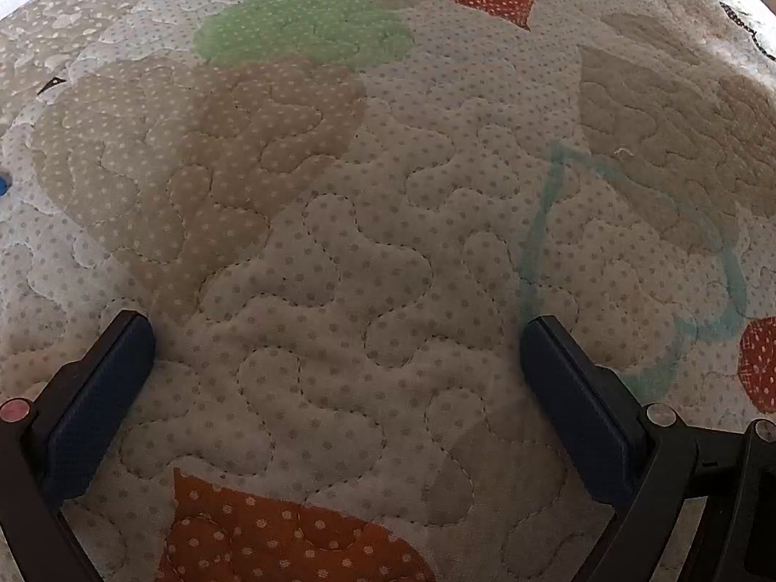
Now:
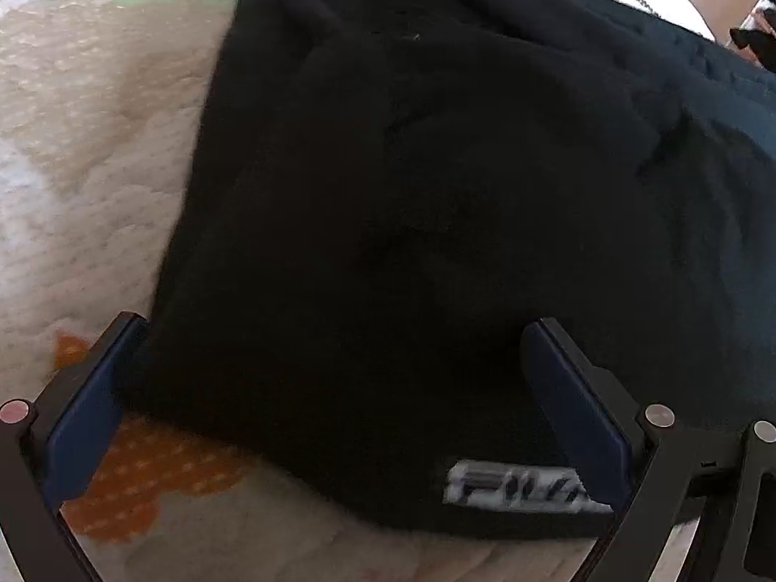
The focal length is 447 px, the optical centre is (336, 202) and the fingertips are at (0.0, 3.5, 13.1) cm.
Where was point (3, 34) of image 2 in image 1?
[80, 102]
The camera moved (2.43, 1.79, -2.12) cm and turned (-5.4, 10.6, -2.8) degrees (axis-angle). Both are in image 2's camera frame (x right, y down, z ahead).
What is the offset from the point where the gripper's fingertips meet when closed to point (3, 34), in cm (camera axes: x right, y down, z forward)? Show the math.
In image 1: (80, 102)
Lens distortion: too large to triangulate
Estimated depth ≈ 15.2 cm
Right of the camera ≈ -15.3 cm
Down from the camera ≈ -7.7 cm
From the fingertips = (right, down, depth) − fingertips = (-15.3, -7.7, 15.2) − (0.0, 3.5, 13.1) = (-15.3, -11.2, 2.1) cm
Would closing now pinch that exact spot? no
